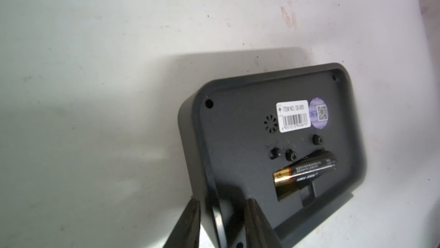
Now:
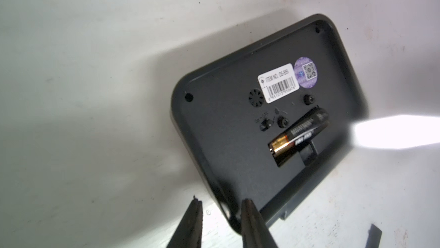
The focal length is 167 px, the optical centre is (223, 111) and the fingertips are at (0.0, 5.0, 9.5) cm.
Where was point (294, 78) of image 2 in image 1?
[308, 115]
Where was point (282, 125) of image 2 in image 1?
[290, 158]
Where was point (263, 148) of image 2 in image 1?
[267, 177]
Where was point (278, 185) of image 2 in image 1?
[275, 220]
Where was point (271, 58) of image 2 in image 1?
[292, 89]
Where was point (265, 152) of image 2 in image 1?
[268, 181]
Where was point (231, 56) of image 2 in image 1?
[257, 76]
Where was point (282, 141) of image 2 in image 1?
[284, 174]
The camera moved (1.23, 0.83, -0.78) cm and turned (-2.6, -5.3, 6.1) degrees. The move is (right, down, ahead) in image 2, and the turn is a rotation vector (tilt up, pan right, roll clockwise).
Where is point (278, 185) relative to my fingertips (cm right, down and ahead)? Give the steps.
Match in image 1: (275, 220)
Lens distortion: small
Without the rotation = (275, 220) rotated by (2.6, 5.3, -6.1) degrees = (302, 206)
Disparity in x = 302 - 278 = 24 px
Pixels from centre = 302 - 223 = 79 px
Depth = (focal length · move right - pixels from centre · move ahead) / disparity = (167 · 1.23 - 79 · (-0.78)) / 24 = (205.41 - (-61.62)) / 24 = 267.03 / 24 = 11.1 cm
Right of the camera ≈ 3.7 cm
Down from the camera ≈ 4.6 cm
From the fingertips = (right, down, depth) - fingertips = (3.7, 4.6, 11.1) - (0.0, 5.0, 9.5) = (3.7, -0.4, 1.6) cm
Between the fingers? no
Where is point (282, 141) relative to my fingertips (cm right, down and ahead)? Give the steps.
Match in image 1: (284, 174)
Lens distortion: small
Without the rotation = (284, 174) rotated by (2.6, 5.3, -6.1) degrees = (307, 160)
Disparity in x = 307 - 282 = 25 px
Pixels from centre = 307 - 223 = 84 px
Depth = (focal length · move right - pixels from centre · move ahead) / disparity = (167 · 1.23 - 84 · (-0.78)) / 25 = (205.41 - (-65.52)) / 25 = 270.93 / 25 = 10.8 cm
Right of the camera = (x - centre x) · depth / focal length = (282 - 223) · 10.8 / 167 = 3.8 cm
Down from the camera = (y - centre y) · depth / focal length = (141 - 111) · 10.8 / 167 = 1.9 cm
From the fingertips = (right, down, depth) - fingertips = (3.8, 1.9, 10.8) - (0.0, 5.0, 9.5) = (3.8, -3.1, 1.3) cm
Between the fingers? no
